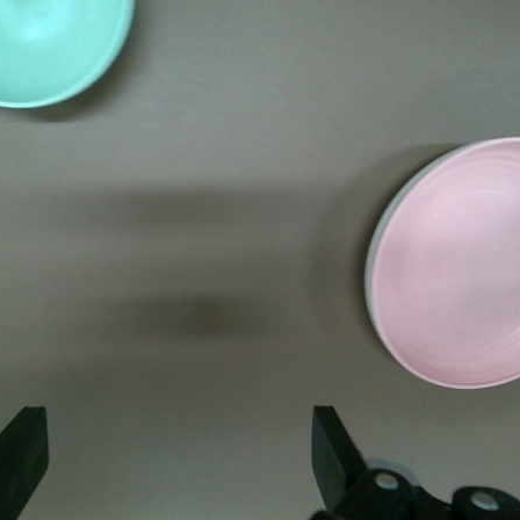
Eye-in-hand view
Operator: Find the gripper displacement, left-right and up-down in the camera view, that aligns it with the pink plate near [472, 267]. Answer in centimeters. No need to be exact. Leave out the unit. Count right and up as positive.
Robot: (22, 3)
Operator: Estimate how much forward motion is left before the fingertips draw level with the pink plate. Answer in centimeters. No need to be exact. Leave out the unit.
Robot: 20
